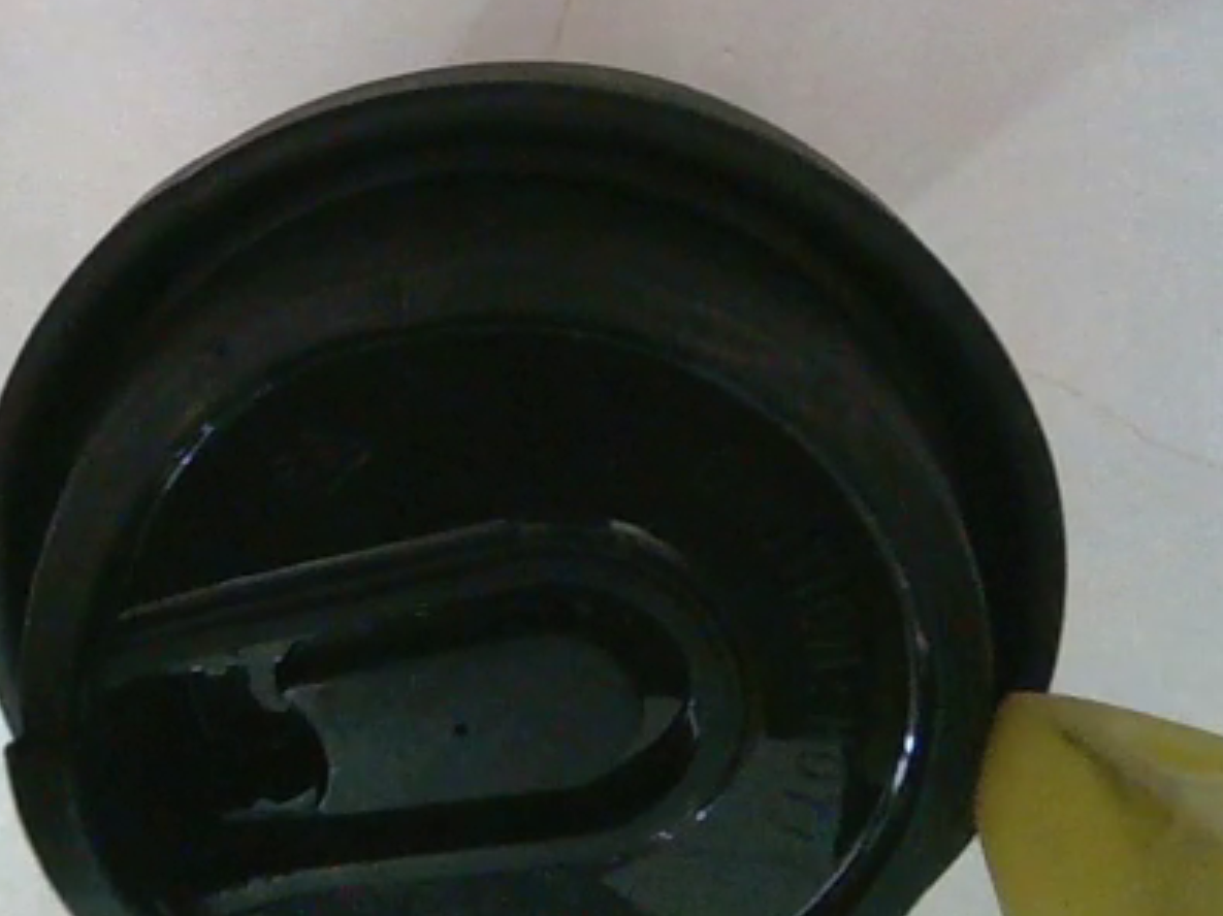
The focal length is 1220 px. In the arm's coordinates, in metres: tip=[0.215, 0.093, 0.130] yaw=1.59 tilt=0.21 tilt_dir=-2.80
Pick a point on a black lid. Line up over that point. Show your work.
Black lid: at (518, 595)
Spot straight below the gripper: (451, 750)
Error right in the image ≈ 0.005 m
Error up in the image ≈ 0.017 m
Image right, in the arm's axes = (cos(yaw), sin(yaw)) = (cos(1.59), sin(1.59)) = (-0.019, 1.000)
Image up, in the arm's axes = (-sin(yaw), cos(yaw)) = (-1.000, -0.019)
Move = error right × image right + error up × image up = 0.005 × (-0.019, 1.000) + 0.017 × (-1.000, -0.019) = (-0.017, 0.005) m
Goal = tip + move = (0.215, 0.093) + (-0.017, 0.005) = (0.198, 0.098) m
Distance to move = √((-0.017)² + 0.005²) = 0.018 m
Already lined up (within 0.02 m)? 0.018 < 0.02, so yes
